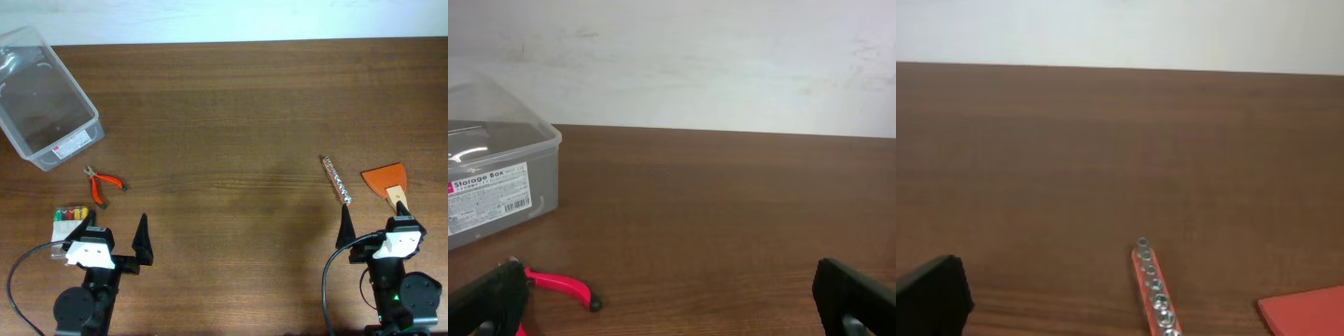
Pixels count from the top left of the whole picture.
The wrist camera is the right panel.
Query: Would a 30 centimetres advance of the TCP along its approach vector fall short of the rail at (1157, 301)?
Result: nope
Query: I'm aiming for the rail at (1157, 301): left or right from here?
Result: For the rail at (1157, 301), it's left.
